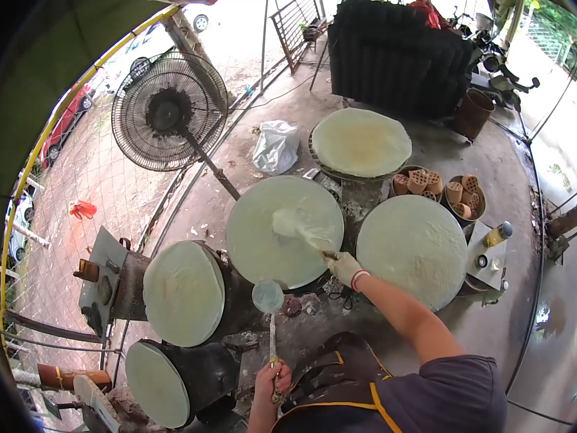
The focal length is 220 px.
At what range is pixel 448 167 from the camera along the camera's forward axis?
1.575 meters

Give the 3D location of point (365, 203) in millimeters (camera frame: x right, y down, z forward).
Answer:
(386, -65, 1061)

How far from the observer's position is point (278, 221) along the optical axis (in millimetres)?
709

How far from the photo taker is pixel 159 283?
2.331 ft

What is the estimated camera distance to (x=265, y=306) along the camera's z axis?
599 mm

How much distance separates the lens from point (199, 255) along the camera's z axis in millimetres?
720

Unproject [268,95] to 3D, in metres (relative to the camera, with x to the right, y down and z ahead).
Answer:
(-0.254, -1.415, 2.309)

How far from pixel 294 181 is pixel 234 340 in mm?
1189

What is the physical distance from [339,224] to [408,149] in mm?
403

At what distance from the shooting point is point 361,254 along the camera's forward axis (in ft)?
2.077

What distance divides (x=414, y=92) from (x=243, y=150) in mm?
1672

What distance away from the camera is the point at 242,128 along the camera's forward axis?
7.180 feet

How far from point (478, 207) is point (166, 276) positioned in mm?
1676

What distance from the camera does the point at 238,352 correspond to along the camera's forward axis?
1053 millimetres

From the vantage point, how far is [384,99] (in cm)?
169.5

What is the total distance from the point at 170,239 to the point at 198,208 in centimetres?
38.8

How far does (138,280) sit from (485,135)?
3.266 metres

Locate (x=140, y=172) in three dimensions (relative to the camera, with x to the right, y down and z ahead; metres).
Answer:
(-2.071, -0.613, 2.542)
